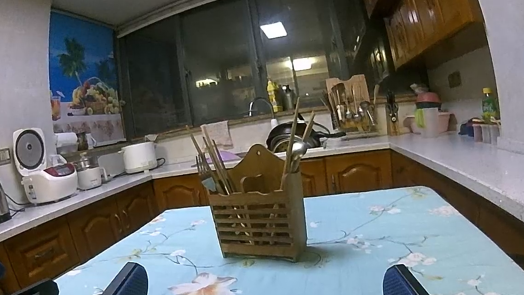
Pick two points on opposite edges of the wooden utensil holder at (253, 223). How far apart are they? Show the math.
Physical span ≈ 15.4 cm
Opposite edges: (217, 234), (304, 214)
Span in the image = sqrt((304 - 217)^2 + (234 - 214)^2) = 89 px
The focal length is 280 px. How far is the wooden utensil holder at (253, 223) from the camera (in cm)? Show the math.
Depth = focal length * physical span / span in the image = 280 * 15.4 / 89 = 48.4 cm
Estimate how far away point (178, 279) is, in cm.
42.1
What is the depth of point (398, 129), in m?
1.67
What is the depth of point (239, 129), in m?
2.07
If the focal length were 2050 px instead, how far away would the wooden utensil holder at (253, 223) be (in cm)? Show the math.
Depth = focal length * physical span / span in the image = 2050 * 15.4 / 89 = 354.7 cm
